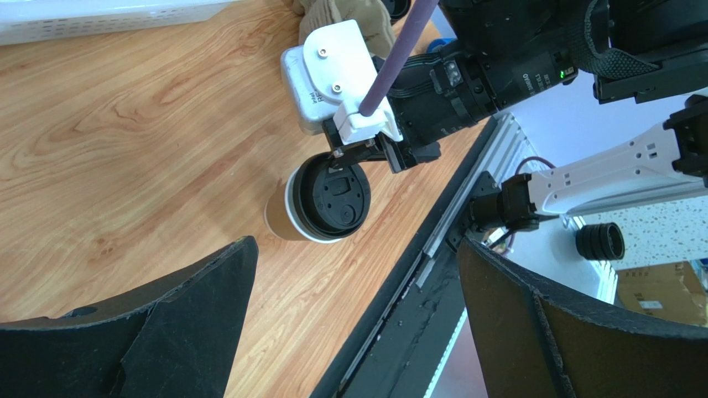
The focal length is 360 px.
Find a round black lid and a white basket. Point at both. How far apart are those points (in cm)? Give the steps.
Round black lid: pixel (330, 191), depth ≈ 34.6 cm
White basket: pixel (35, 20), depth ≈ 25.6 cm
Gap in the image plane ≈ 23.8 cm
Depth gap = 34.6 − 25.6 = 9.0 cm
Distance = √(gap in the image plane² + depth gap²) = √(23.8² + 9.0²) = 25.4 cm
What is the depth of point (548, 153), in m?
0.858
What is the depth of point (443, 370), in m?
0.546
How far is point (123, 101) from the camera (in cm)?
36.9
